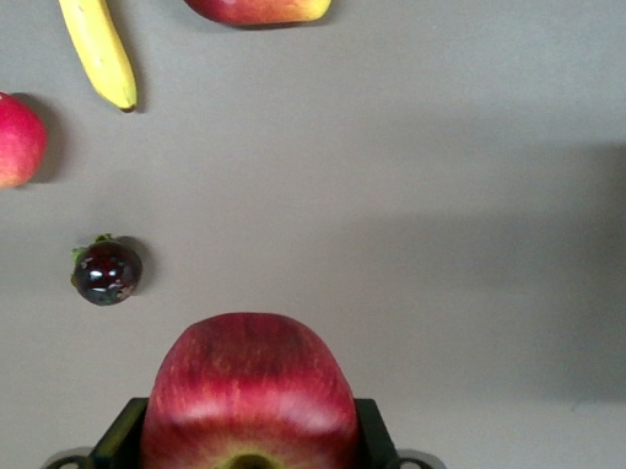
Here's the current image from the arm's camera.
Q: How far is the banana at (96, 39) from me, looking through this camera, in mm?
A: 370 mm
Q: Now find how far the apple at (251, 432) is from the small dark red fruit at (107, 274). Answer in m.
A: 0.332 m
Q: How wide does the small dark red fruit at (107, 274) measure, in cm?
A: 6.1 cm
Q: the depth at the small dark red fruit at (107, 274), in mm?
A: 420 mm
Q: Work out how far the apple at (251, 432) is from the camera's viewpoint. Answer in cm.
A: 12.3 cm
